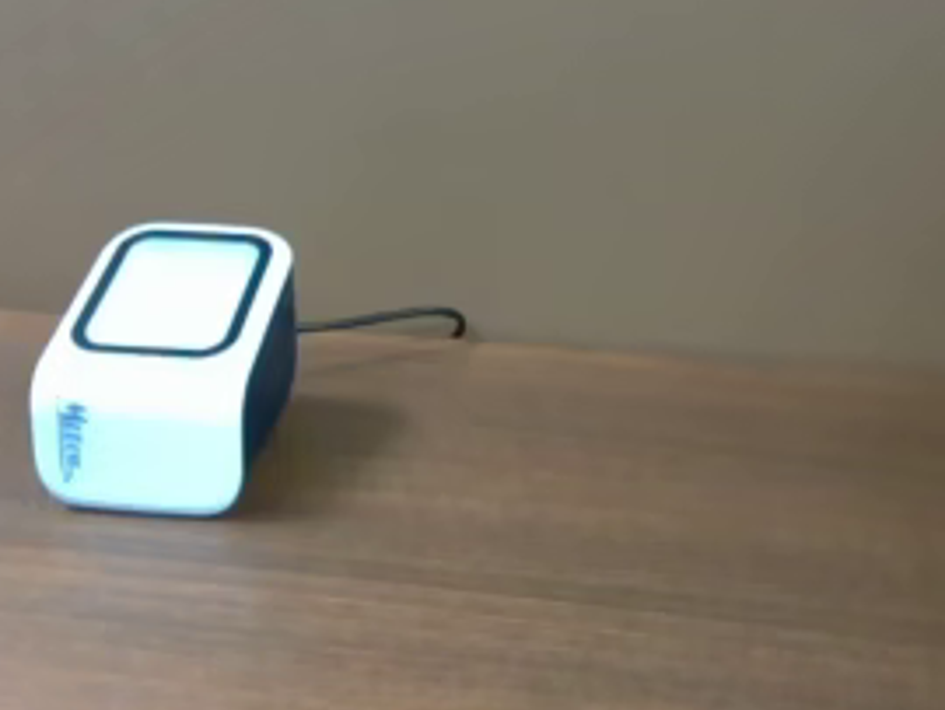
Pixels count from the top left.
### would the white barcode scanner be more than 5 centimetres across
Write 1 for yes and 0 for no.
1

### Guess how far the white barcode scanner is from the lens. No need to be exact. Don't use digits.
forty-five centimetres

